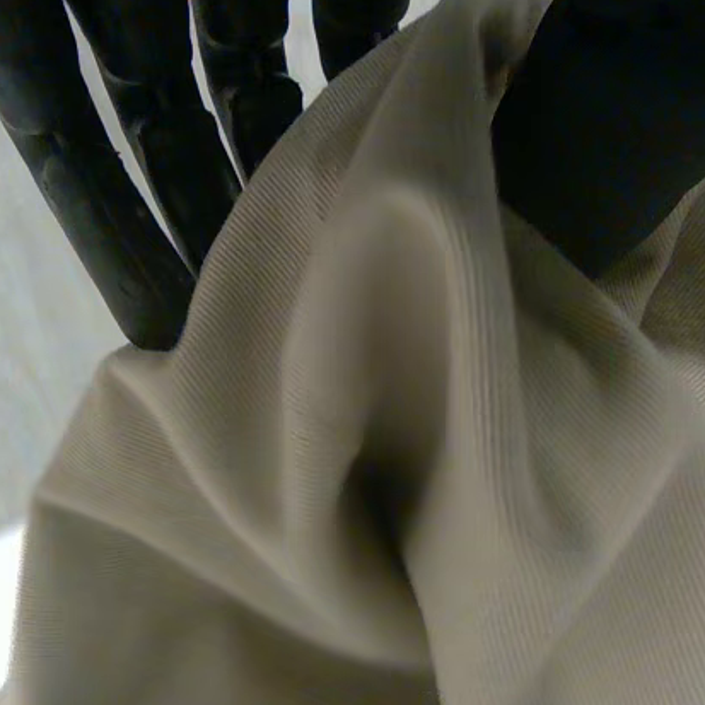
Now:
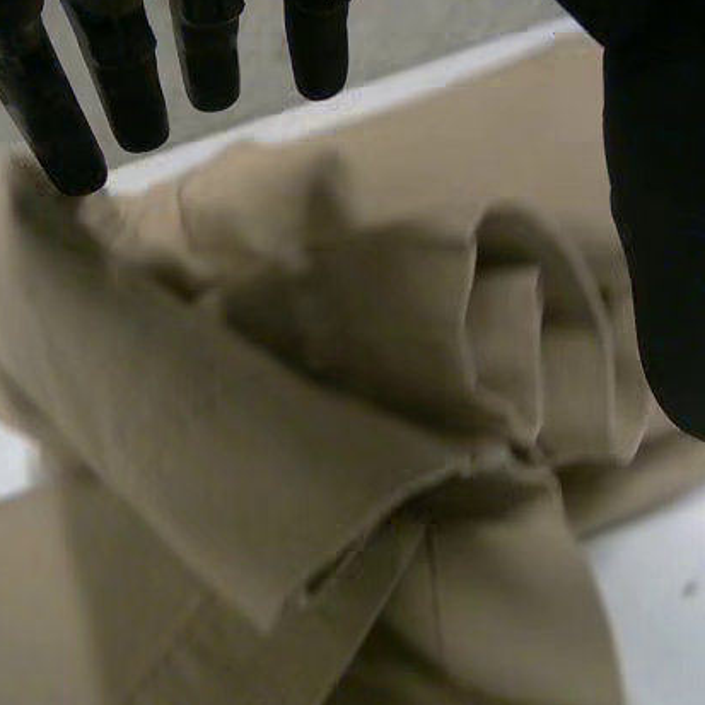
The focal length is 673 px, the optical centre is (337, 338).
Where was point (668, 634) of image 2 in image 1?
out of view
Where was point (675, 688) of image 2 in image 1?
out of view
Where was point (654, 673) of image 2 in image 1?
out of view
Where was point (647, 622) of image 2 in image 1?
out of view
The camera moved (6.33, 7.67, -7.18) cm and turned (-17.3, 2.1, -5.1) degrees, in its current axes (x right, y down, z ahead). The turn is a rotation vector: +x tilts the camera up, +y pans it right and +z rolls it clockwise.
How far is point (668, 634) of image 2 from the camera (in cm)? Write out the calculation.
Same point in image 1: out of view, so can't triangulate
Depth by eye ≈ 23.9 cm
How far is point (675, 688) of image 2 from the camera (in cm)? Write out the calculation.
Same point in image 1: out of view, so can't triangulate
Depth by eye ≈ 22.5 cm
